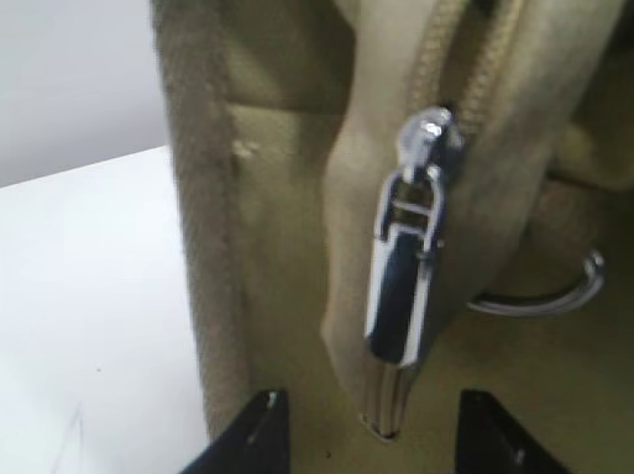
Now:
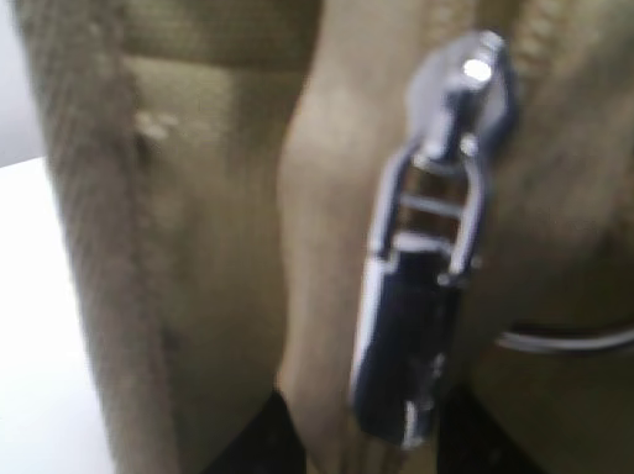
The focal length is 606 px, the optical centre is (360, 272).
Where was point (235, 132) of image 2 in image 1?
[298, 153]
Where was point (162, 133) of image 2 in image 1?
[249, 154]
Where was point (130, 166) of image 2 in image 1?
[227, 174]
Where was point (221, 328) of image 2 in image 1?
[283, 292]
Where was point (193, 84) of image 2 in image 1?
[271, 121]
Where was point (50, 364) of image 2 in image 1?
[142, 329]
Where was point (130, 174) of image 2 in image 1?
[227, 180]
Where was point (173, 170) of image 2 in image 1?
[255, 178]
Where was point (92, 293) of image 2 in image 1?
[196, 261]
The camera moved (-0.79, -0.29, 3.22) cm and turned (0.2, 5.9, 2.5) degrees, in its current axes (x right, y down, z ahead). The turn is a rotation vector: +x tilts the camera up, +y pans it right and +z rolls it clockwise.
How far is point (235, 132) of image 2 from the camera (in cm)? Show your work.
In image 1: (298, 153)
Lens distortion: small
Corrected for the turn = (298, 153) rotated by (-0.2, -5.9, -2.5) degrees = (229, 157)
Parallax in y = 157 - 132 = 25 px
Pixels from centre = 157 - 272 = -115 px
Depth = (focal length * move down - pixels from centre * move ahead) / parallax = (606 * (-0.29) - (-115) * 3.22) / 25 = (-175.74 - (-370.3)) / 25 = 194.56 / 25 = 7.8 cm
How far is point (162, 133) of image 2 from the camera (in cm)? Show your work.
In image 1: (249, 154)
Lens distortion: small
Corrected for the turn = (249, 154) rotated by (-0.2, -5.9, -2.5) degrees = (178, 160)
Parallax in y = 160 - 133 = 27 px
Pixels from centre = 160 - 272 = -112 px
Depth = (focal length * move down - pixels from centre * move ahead) / parallax = (606 * (-0.29) - (-112) * 3.22) / 27 = (-175.74 - (-360.64)) / 27 = 184.9 / 27 = 6.8 cm
